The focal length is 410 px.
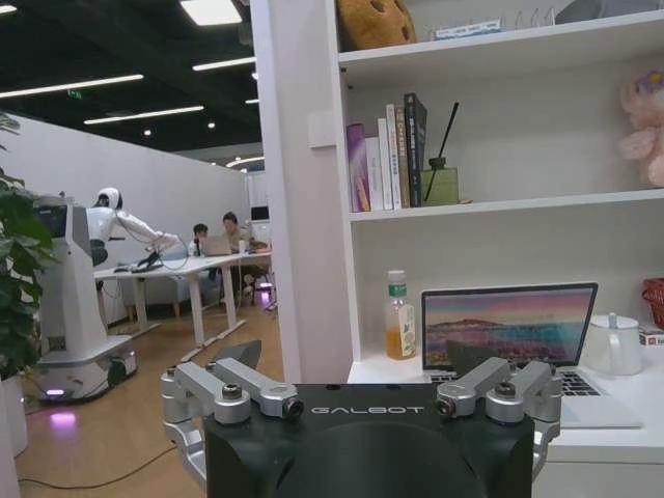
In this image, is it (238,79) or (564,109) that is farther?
(238,79)

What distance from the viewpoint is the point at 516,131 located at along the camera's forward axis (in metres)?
1.066

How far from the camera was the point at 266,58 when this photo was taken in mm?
1144

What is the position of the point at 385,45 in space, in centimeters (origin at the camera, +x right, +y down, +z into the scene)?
(11.4, -46.3, 89.3)

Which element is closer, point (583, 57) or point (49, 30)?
point (583, 57)

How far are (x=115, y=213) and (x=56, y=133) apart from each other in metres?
1.582

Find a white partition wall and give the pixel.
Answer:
[156,188]

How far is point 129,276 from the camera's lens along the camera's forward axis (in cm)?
344.1

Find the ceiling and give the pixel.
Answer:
(103,52)

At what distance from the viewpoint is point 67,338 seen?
8.754 feet

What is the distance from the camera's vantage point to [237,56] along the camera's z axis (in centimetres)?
566.3

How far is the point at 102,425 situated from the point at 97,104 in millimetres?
5227

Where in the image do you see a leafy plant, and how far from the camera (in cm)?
[17, 270], 169.5 cm

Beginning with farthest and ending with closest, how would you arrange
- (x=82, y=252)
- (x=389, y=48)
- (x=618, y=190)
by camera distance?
(x=82, y=252), (x=618, y=190), (x=389, y=48)

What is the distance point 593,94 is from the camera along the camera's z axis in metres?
1.027

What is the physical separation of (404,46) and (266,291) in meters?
4.851

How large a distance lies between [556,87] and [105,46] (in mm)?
5818

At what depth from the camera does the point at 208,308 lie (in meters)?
5.265

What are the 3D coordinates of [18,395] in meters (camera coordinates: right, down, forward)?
(-1.615, 0.719, 2.078)

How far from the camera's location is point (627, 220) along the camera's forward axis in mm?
1050
